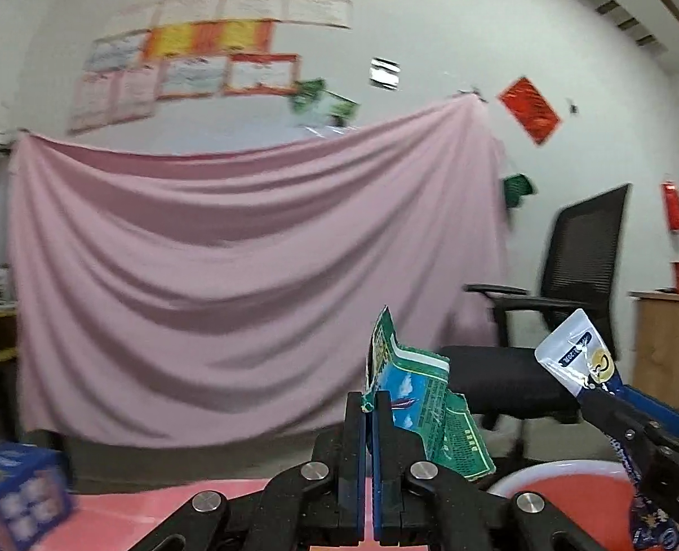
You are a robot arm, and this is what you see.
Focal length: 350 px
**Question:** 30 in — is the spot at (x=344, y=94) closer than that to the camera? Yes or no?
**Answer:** no

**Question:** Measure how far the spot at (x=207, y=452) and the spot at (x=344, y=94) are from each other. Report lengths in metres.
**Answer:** Straight line: 1.387 m.

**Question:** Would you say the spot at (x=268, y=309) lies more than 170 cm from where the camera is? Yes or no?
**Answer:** no

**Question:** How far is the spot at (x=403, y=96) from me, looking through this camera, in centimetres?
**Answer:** 125.2 cm from the camera.

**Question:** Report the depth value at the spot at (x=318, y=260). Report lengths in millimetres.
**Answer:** About 1094 mm from the camera.

